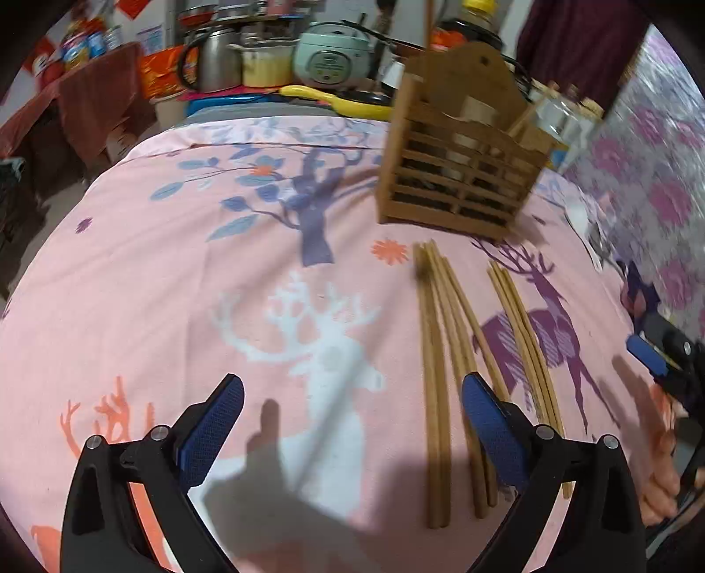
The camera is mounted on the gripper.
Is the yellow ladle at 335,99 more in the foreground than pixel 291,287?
no
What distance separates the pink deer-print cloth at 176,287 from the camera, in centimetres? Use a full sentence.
The range from the camera to the pink deer-print cloth at 176,287 is 15.6 centimetres.
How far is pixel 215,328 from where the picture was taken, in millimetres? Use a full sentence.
Pixel 215,328 is at a depth of 147 millimetres.
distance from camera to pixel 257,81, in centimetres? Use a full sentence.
From the lens, pixel 257,81 is about 55.9 centimetres away.
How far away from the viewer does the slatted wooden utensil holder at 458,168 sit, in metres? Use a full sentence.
The slatted wooden utensil holder at 458,168 appears at a camera distance of 0.198 metres.
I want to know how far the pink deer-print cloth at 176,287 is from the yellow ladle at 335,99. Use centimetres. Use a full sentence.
The pink deer-print cloth at 176,287 and the yellow ladle at 335,99 sit about 52.0 centimetres from each other.
